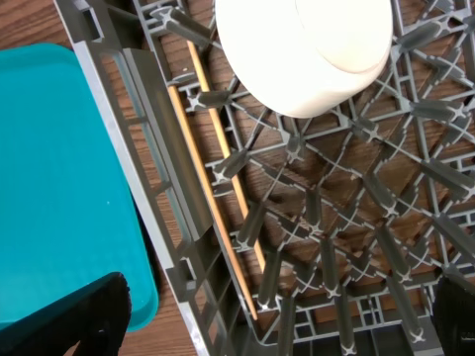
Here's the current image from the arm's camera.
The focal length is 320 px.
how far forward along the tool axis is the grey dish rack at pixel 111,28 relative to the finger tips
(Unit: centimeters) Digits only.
17.7
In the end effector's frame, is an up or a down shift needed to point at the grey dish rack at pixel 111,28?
up
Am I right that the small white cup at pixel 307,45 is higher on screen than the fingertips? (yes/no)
Yes.
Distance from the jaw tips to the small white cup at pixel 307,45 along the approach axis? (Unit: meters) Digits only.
0.114
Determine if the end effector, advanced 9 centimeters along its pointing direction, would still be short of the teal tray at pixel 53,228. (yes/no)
Yes.
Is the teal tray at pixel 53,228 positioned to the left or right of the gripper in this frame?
left
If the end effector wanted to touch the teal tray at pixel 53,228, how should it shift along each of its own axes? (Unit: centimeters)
left 25.0; down 12.5; forward 21.9
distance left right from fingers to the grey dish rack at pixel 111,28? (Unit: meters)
left 0.122
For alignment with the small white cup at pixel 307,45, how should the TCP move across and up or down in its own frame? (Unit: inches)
right 0.5; up 2.5
